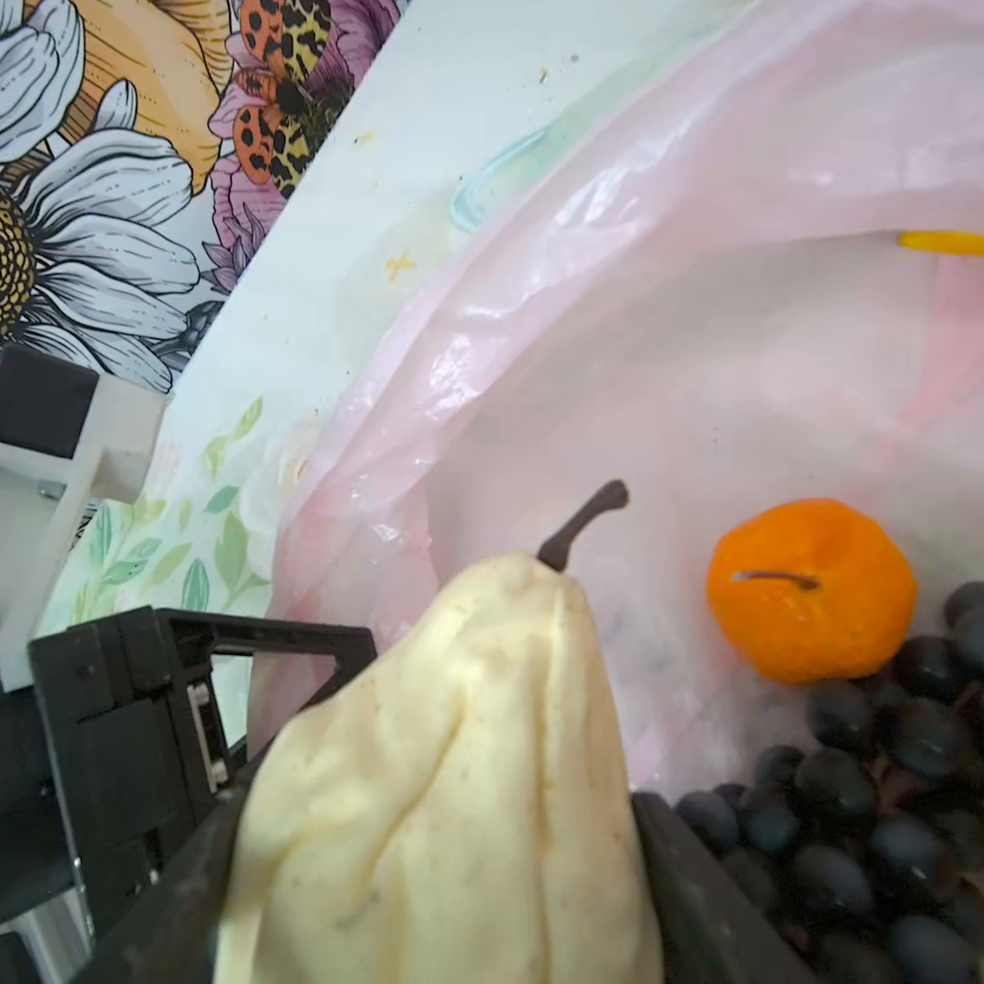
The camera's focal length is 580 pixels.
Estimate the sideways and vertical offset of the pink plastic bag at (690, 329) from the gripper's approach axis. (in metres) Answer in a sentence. Move 0.112 m right and 0.034 m up.
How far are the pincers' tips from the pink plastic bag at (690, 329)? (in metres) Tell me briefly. About 0.226 m from the pink plastic bag.
